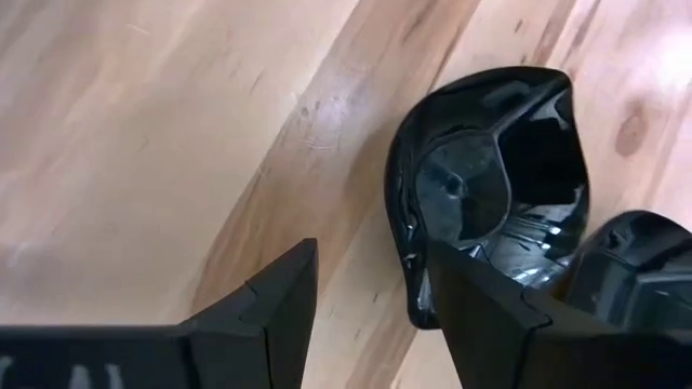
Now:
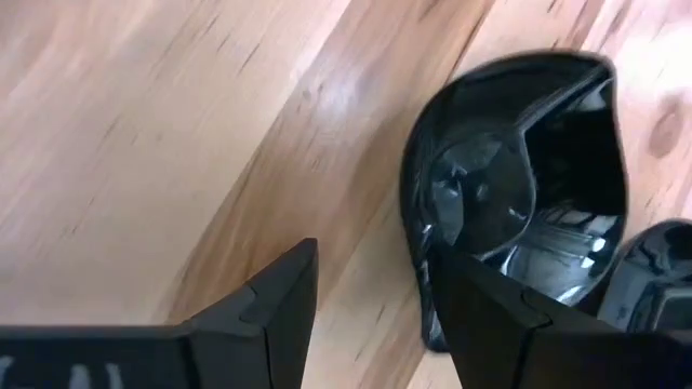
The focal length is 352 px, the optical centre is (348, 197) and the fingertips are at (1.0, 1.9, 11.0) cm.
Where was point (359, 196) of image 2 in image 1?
[352, 196]
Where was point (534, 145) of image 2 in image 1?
[506, 148]
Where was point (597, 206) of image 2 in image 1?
[561, 200]
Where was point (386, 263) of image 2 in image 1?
[378, 254]
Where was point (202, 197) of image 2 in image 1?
[219, 200]
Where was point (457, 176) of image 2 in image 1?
[439, 177]
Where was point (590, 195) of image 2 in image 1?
[554, 189]
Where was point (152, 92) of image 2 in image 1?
[176, 113]
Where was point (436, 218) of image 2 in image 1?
[420, 214]
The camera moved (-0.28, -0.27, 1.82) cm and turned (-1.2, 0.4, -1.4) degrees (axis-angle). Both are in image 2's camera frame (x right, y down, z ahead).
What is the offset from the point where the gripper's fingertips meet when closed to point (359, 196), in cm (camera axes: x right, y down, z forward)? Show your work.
Same point in image 1: (352, 196)
Lens distortion: small
With the camera's turn undone = (352, 196) rotated by (1.2, -0.4, 1.4) degrees = (350, 189)
Disparity in x = 350 − 359 = -9 px, too small to triangulate
Estimated depth ≈ 11.4 cm
Right of the camera = (x − centre x) × depth / focal length = (359 − 348) × 11.4 / 352 = 0.4 cm
Down from the camera = (y − centre y) × depth / focal length = (196 − 197) × 11.4 / 352 = 0.0 cm
Offset = (right, down, depth) − fingertips = (0.4, 0.0, 11.4) − (1.0, 1.9, 11.0) = (-0.6, -1.9, 0.4) cm
Is that point where the fingertips would close? maybe
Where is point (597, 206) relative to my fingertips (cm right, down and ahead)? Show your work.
Same point in image 1: (561, 200)
Lens distortion: small
With the camera's turn undone = (561, 200) rotated by (1.2, -0.4, 1.4) degrees = (558, 198)
Disparity in x = 558 − 597 = -39 px
Pixels from centre = 558 − 348 = 210 px
Depth = (focal length × move right − pixels from centre × move ahead) / disparity = (352 × (-0.28) − 210 × 1.82) / (-39) = (-98.56 − 382.2) / (-39) = -480.76 / (-39) = 12.3 cm
Right of the camera = (x − centre x) × depth / focal length = (597 − 348) × 12.3 / 352 = 8.7 cm
Down from the camera = (y − centre y) × depth / focal length = (206 − 197) × 12.3 / 352 = 0.3 cm
Offset = (right, down, depth) − fingertips = (8.7, 0.3, 12.3) − (1.0, 1.9, 11.0) = (7.7, -1.6, 1.3) cm
Is that point where the fingertips would close? no
